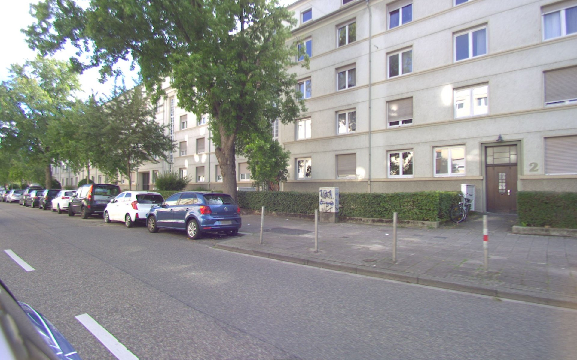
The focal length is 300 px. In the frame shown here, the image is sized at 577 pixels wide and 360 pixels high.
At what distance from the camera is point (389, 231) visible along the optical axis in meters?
9.49

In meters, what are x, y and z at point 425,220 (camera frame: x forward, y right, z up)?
(10.19, 4.81, -1.37)

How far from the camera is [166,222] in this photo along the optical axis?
978cm

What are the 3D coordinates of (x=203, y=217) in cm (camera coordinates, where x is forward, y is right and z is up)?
(870, -235, -110)

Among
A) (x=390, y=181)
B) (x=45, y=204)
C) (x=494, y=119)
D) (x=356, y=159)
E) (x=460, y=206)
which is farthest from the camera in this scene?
(x=45, y=204)

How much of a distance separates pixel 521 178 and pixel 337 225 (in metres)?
9.75

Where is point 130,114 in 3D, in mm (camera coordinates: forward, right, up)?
(23777, -12158, 4950)

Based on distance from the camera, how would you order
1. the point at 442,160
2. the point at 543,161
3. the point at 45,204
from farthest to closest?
1. the point at 45,204
2. the point at 442,160
3. the point at 543,161

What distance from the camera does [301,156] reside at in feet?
75.3

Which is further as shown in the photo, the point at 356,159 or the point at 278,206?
the point at 356,159

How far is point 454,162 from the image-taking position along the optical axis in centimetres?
1625

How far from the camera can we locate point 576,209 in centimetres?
789

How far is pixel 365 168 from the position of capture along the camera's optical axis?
63.7ft

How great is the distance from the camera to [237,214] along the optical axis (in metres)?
9.62

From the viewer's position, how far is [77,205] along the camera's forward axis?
15935 millimetres

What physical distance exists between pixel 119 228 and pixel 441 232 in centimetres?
1157

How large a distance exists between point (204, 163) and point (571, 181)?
91.4 ft

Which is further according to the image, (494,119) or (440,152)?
(440,152)

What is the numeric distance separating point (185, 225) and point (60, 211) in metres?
14.7

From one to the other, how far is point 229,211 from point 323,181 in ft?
42.6

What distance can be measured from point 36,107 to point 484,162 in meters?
46.8

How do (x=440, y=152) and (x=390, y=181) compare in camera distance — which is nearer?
(x=440, y=152)

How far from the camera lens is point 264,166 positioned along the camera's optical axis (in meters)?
15.2
